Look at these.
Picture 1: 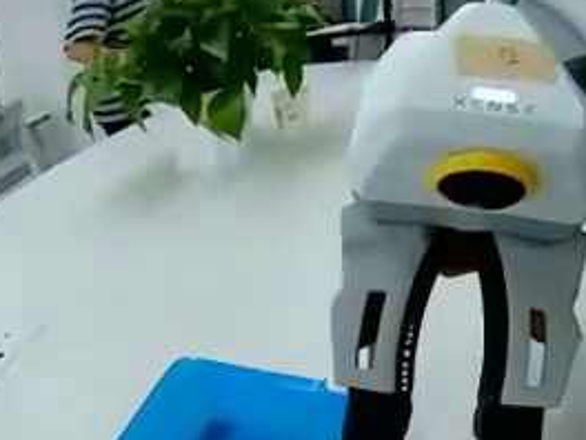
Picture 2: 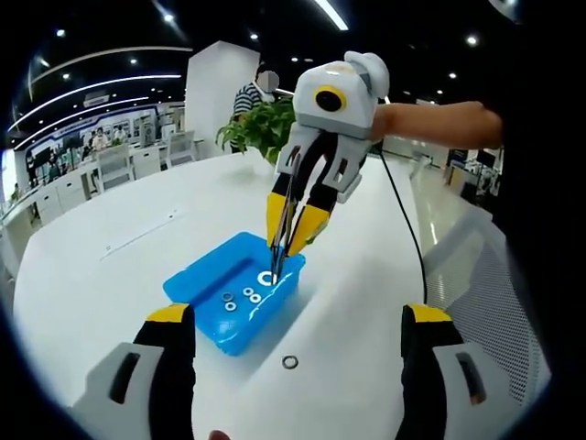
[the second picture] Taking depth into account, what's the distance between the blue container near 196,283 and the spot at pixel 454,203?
4907 mm
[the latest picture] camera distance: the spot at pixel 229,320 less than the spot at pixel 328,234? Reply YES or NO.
YES
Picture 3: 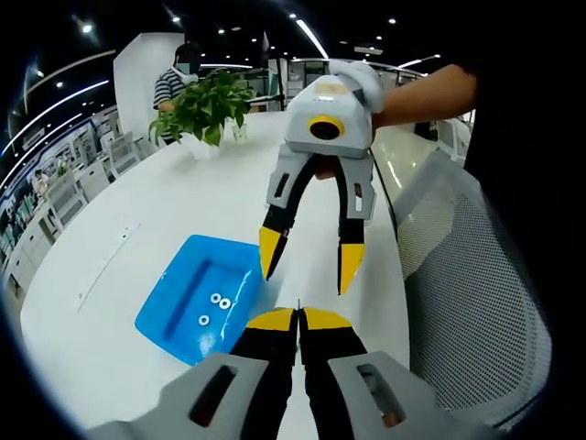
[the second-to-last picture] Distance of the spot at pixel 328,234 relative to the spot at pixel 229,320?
281 mm
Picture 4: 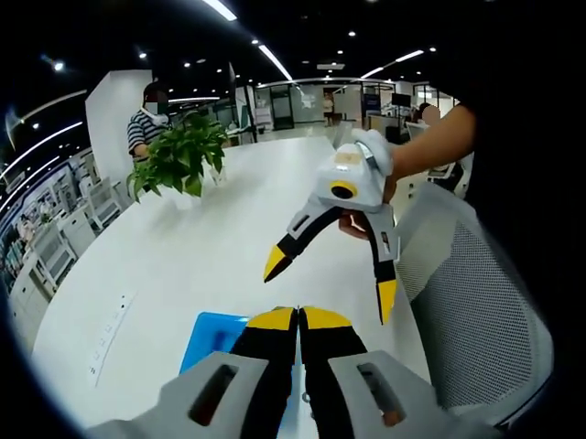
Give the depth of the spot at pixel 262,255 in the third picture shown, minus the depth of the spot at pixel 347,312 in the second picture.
-71 mm
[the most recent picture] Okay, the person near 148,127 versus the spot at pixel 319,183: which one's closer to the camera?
the spot at pixel 319,183
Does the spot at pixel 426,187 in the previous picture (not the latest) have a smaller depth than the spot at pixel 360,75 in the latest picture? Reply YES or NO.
YES
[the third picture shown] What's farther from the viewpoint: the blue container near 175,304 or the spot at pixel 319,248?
the spot at pixel 319,248
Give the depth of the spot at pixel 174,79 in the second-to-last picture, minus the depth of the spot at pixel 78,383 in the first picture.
613 mm
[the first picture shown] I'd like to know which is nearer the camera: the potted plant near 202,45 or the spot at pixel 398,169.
the spot at pixel 398,169
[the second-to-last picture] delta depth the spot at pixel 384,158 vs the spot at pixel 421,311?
2504 mm
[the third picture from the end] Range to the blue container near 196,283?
240 mm
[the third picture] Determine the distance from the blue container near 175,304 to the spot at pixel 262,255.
167 mm
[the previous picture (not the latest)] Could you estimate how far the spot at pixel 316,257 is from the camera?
296 mm
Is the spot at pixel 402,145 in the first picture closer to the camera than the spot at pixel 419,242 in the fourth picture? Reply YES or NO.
YES
